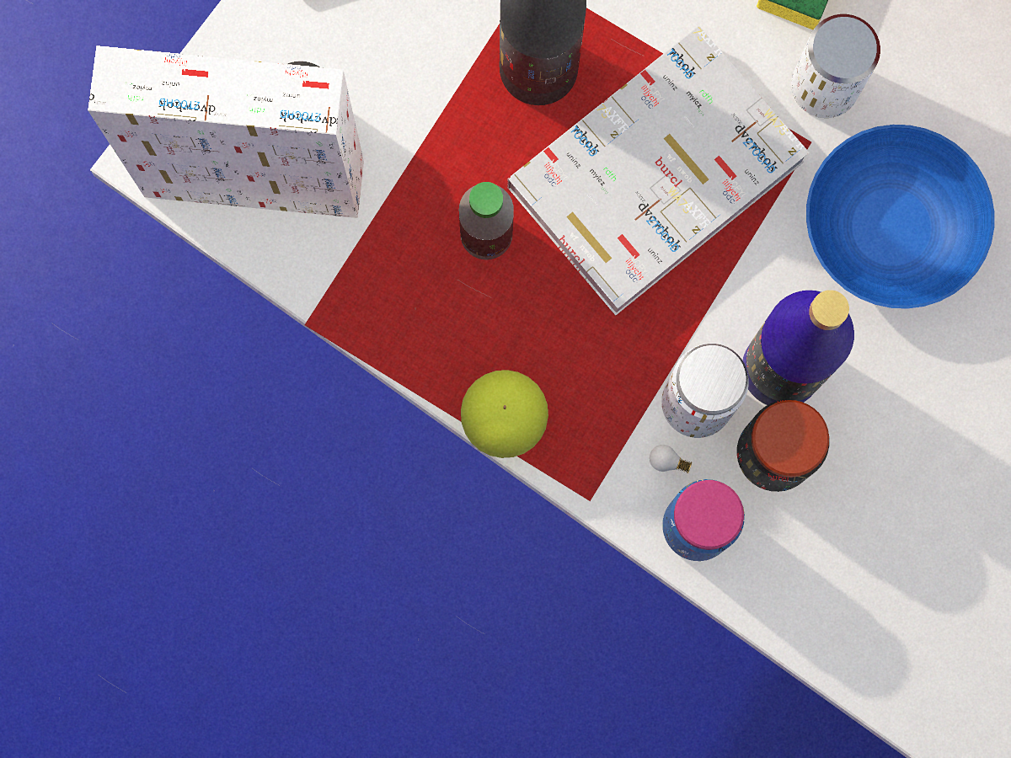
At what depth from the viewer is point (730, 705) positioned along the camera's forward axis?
2.820 m

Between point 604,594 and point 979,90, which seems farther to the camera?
point 604,594

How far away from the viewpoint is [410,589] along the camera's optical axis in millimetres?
2840

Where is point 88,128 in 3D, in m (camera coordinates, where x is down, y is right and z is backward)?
(-0.334, -0.557, -2.934)

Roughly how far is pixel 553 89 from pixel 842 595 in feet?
1.782

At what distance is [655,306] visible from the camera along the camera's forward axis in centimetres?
208.0

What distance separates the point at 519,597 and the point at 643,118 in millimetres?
938

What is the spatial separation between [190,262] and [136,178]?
2.923 feet

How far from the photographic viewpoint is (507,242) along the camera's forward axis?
6.757ft

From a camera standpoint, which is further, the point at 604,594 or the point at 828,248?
the point at 604,594

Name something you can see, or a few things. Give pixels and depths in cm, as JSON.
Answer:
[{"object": "jar", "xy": [704, 390], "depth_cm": 191.8}]

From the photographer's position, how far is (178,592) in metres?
2.838

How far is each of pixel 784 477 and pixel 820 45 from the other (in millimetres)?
393

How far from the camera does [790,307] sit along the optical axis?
186.6 cm

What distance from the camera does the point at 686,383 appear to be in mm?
1919

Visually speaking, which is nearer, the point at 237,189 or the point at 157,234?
the point at 237,189

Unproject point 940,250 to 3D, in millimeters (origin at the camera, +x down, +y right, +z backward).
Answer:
(-122, 412, -2084)

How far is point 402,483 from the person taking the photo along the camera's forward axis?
9.389 ft
